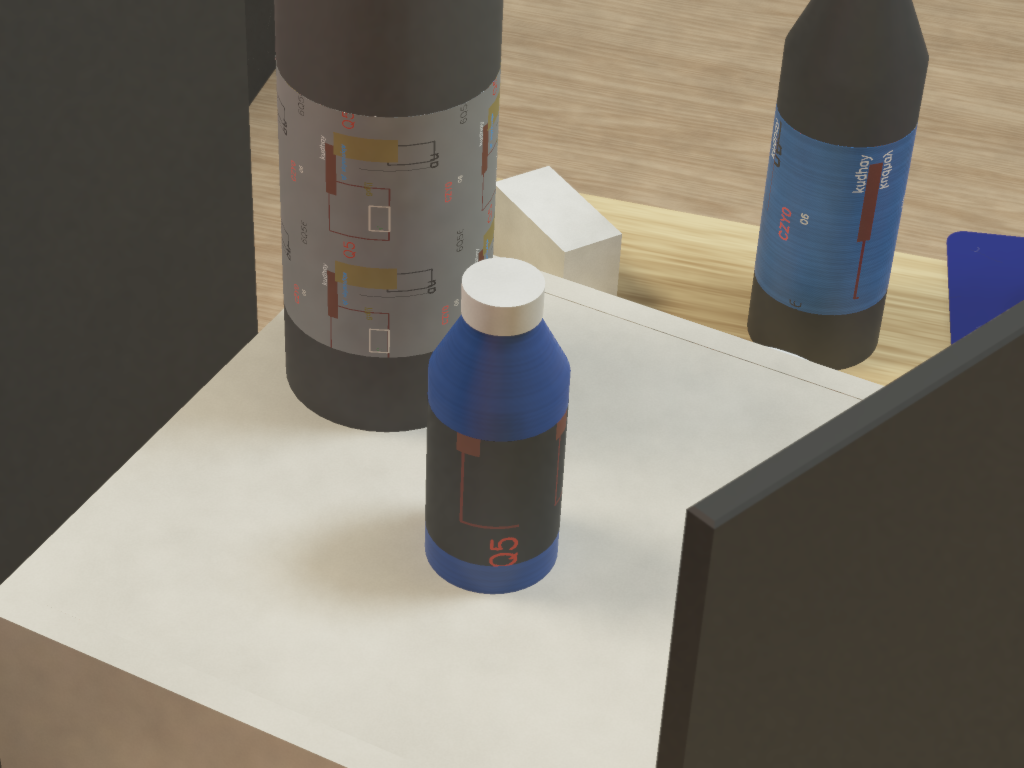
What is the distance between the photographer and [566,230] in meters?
1.261

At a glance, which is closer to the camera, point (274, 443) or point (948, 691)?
point (948, 691)

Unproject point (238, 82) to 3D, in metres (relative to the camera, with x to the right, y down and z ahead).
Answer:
(-0.172, -0.190, 1.399)

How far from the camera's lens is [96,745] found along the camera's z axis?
0.856 meters

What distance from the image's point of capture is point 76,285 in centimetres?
120.5

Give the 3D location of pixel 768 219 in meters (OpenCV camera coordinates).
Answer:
(0.141, -0.091, 1.221)

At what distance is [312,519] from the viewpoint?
2.912 ft

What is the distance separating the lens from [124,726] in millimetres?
840

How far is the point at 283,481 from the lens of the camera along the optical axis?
905 mm

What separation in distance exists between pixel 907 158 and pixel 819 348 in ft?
0.403

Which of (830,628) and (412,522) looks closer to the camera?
(830,628)

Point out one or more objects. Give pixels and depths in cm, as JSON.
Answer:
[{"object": "block", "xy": [556, 230], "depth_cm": 126.1}]

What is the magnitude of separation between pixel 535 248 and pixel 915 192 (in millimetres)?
1678

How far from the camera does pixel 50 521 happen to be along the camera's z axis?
4.056 feet

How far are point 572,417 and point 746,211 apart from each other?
1.906 m

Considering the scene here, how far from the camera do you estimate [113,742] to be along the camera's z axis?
850 millimetres

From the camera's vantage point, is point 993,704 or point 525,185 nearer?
point 993,704

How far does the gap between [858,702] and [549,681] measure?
28.6 centimetres
